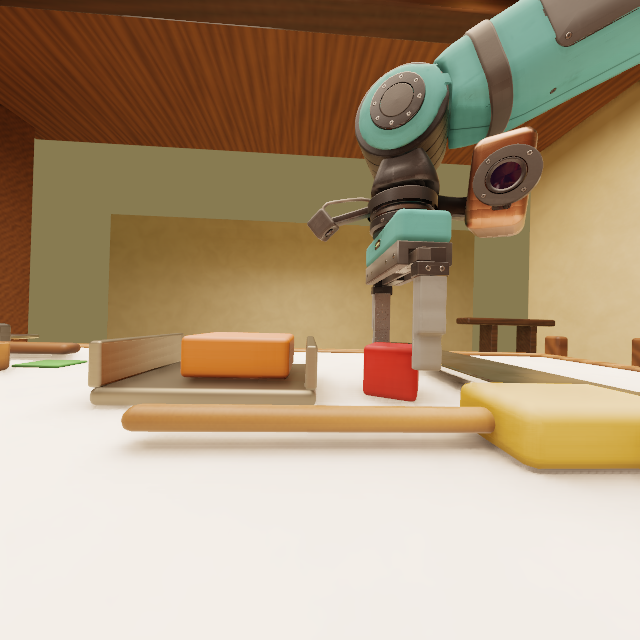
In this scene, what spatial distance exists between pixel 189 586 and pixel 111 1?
2882 mm

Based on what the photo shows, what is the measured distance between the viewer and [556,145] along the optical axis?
9.516ft

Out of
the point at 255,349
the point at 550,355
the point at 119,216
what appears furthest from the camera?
the point at 119,216

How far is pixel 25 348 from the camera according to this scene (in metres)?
0.39

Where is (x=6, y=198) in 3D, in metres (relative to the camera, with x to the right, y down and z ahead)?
(-3.461, -1.341, 2.669)

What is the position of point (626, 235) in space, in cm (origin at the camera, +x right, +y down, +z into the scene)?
(283.5, -78.2, 223.6)

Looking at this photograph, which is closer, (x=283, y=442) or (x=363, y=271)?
(x=283, y=442)

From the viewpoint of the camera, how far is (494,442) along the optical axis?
14.0cm

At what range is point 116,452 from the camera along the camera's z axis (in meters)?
0.13

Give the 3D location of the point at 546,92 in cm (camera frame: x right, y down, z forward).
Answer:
(18.4, -18.4, 19.6)

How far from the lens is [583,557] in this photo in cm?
7.6

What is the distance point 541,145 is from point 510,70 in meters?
4.29

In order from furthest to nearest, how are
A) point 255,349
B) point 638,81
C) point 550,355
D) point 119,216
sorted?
1. point 119,216
2. point 638,81
3. point 550,355
4. point 255,349

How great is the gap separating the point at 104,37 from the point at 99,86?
1.951 feet

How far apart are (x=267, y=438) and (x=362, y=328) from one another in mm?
5606

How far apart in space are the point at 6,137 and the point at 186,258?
2.91m

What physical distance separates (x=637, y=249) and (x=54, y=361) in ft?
12.32

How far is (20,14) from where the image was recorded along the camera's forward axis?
1817mm

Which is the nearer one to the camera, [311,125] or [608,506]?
[608,506]

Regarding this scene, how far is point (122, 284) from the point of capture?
5.40 meters

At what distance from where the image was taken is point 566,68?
18.4cm

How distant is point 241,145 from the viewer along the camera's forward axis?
3.12 m

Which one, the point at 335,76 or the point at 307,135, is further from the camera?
the point at 307,135
